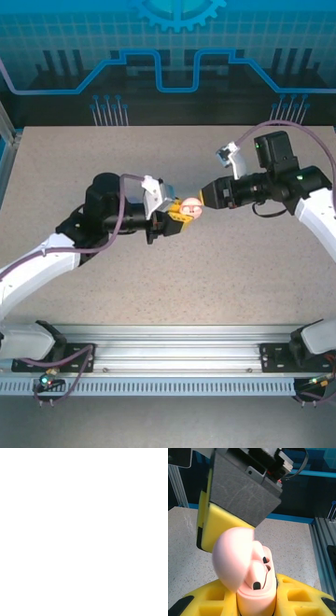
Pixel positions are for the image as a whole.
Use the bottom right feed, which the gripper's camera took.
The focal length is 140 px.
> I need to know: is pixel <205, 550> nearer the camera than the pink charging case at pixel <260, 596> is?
no
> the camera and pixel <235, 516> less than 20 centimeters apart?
yes
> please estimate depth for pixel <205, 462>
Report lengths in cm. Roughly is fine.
around 64 centimeters
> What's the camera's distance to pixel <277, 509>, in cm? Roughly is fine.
around 70 centimeters
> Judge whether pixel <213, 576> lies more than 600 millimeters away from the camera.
no
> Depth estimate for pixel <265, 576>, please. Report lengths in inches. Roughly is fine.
around 3 inches
